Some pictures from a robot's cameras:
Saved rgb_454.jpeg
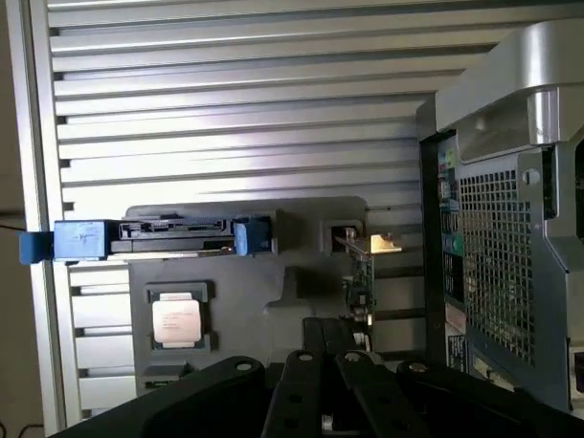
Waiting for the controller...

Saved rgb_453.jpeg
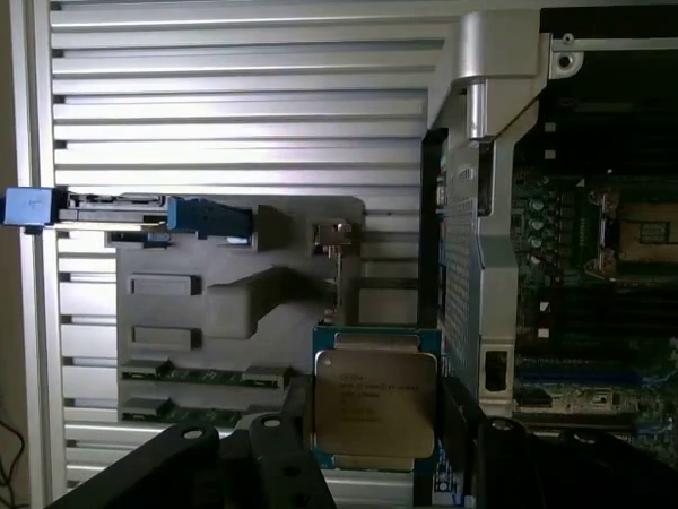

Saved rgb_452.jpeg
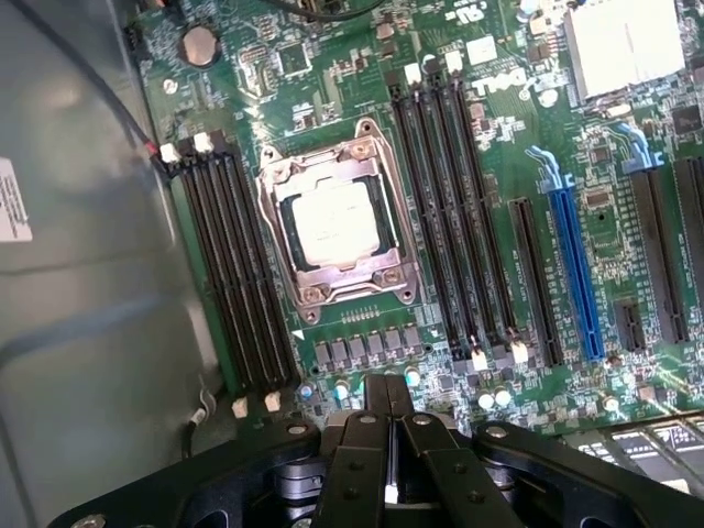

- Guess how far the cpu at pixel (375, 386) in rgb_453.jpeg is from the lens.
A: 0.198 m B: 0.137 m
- B
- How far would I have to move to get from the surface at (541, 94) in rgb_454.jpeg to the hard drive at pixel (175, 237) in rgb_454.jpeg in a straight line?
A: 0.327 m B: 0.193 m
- B
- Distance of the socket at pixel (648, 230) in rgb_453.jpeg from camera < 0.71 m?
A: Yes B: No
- A
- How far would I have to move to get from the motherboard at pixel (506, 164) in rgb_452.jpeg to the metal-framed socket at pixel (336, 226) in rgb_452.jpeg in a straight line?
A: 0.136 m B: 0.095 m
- B
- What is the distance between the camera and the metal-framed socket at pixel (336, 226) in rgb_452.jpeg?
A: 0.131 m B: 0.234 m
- B
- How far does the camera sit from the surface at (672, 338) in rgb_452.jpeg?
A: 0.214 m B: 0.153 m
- A
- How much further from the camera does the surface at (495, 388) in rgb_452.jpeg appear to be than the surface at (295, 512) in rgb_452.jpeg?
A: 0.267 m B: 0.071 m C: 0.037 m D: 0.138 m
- D
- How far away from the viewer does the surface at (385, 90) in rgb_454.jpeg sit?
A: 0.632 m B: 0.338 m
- B
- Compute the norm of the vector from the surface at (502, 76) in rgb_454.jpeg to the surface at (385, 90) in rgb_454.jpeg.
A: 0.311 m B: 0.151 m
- B
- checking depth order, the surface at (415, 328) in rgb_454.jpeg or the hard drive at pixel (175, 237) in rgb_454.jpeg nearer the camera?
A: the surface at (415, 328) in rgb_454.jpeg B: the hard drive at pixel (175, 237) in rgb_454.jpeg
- B
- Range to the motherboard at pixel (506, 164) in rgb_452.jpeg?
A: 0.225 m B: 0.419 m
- A
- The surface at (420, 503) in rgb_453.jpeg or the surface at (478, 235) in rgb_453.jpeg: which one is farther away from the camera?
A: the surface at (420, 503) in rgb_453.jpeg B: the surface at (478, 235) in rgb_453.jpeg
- A
